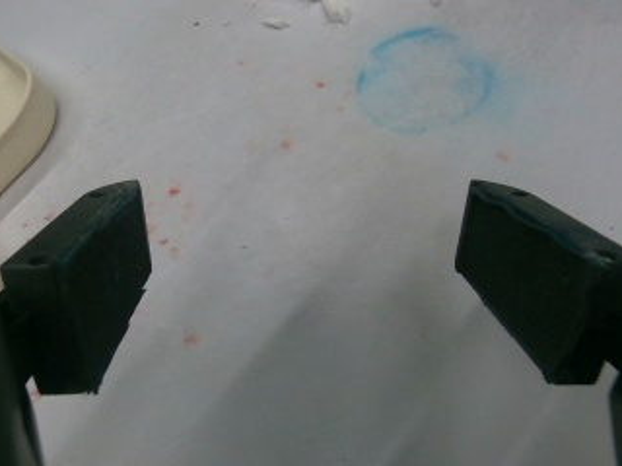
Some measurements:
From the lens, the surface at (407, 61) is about 15.8 cm away.
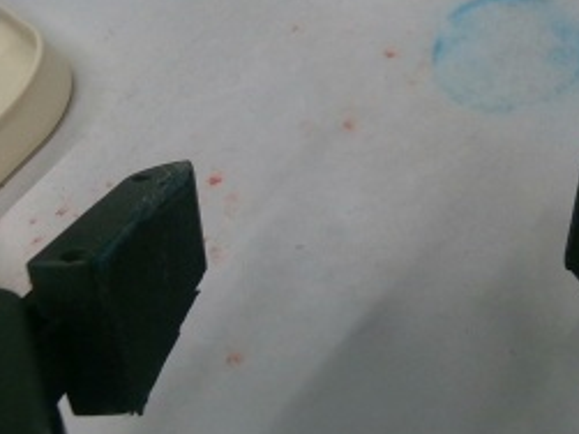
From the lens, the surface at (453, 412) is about 10.4 cm away.
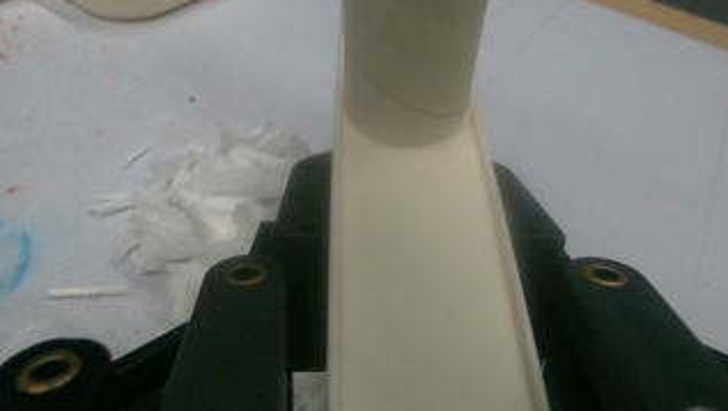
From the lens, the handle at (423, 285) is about 7.6 cm away.
